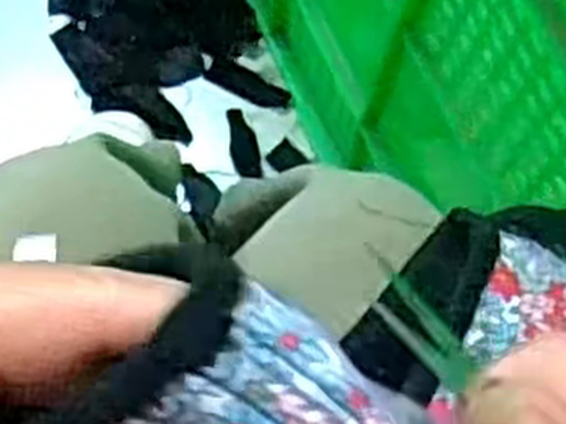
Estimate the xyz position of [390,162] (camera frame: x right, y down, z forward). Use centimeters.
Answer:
(7.2, -3.4, 79.5)

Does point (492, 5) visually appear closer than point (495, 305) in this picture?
No

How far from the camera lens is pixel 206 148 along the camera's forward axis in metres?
0.938

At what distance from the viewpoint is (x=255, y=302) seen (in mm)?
212

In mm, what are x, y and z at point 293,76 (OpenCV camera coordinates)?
(8, -109, 938)

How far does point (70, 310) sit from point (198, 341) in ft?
0.077

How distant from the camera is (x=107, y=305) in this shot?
0.205m

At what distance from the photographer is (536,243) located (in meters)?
0.400

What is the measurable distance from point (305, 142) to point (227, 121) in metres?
0.066

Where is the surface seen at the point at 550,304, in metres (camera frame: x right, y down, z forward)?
(0.088, 0.030, 0.388)

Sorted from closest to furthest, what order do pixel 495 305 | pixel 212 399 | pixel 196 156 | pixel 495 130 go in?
pixel 212 399 → pixel 495 305 → pixel 495 130 → pixel 196 156

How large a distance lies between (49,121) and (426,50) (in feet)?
1.314

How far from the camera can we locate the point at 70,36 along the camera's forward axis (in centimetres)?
95.5

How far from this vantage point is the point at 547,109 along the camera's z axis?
53.9cm

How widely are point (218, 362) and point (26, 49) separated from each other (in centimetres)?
78.6

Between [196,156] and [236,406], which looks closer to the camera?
[236,406]

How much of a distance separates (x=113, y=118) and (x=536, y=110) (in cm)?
43.8

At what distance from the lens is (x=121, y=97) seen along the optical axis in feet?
3.094

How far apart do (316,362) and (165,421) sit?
2.9 centimetres

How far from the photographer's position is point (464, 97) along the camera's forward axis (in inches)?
24.10

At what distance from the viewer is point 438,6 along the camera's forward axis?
59.4cm

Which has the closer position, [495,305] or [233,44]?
[495,305]

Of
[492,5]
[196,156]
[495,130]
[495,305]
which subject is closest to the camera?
[495,305]
